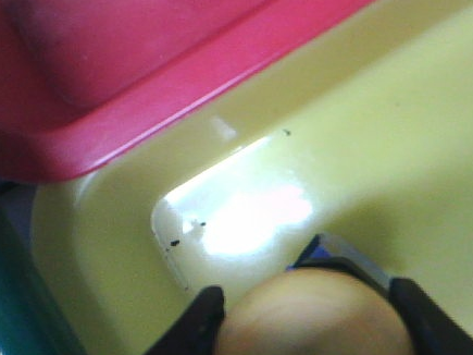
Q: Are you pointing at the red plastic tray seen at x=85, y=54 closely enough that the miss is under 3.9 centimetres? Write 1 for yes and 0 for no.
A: 0
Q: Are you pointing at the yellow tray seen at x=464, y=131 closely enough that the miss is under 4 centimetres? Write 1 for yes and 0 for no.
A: 0
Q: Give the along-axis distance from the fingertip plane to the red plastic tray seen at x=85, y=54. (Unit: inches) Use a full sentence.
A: Looking down the gripper's axis, the fingertips are behind the red plastic tray seen at x=85, y=54 by 3.3 inches.
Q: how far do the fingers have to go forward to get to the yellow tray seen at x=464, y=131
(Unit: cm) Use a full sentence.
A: The remaining forward travel before the fingers are even with the yellow tray seen at x=464, y=131 is 6.8 centimetres.
